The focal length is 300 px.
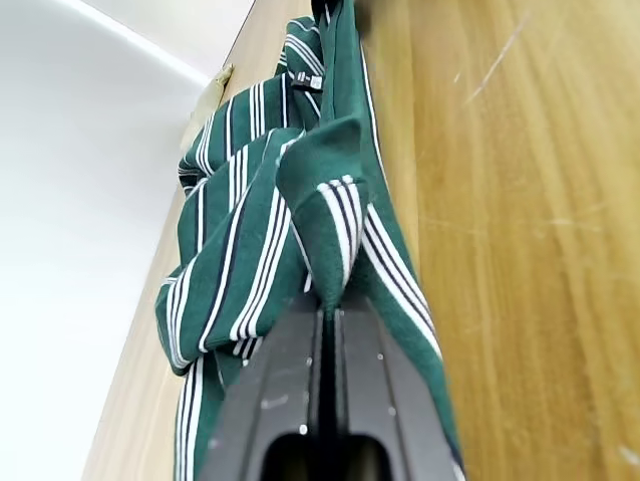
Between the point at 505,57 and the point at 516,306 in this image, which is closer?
the point at 516,306

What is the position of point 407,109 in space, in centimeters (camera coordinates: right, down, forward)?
(4.5, -6.7, 16.1)

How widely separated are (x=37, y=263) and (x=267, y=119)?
2.006 ft

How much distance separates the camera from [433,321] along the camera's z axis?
10.1 centimetres

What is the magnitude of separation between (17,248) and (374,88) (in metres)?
0.715

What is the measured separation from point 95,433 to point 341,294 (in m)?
0.677

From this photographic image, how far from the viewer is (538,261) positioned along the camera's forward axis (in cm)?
9.0

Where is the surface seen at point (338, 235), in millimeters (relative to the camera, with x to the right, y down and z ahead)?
(6, -1, 90)

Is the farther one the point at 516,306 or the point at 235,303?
the point at 235,303

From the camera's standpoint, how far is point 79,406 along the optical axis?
53.2cm

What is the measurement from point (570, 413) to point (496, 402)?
0.018 m

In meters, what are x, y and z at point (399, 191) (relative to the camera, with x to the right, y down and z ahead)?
(0.038, -0.023, 0.146)

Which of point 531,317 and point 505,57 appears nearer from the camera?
point 531,317

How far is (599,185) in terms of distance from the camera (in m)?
0.085

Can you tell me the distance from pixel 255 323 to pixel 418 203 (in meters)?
0.086

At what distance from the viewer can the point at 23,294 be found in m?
0.551

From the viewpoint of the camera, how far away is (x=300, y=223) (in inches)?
3.84

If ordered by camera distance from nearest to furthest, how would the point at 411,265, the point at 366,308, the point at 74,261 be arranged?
1. the point at 366,308
2. the point at 411,265
3. the point at 74,261

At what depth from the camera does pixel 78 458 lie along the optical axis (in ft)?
1.636

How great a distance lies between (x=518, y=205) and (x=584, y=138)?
0.026 m

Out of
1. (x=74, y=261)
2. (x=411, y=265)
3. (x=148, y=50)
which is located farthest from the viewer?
(x=148, y=50)

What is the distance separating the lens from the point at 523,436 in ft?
0.255

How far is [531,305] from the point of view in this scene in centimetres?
8.8
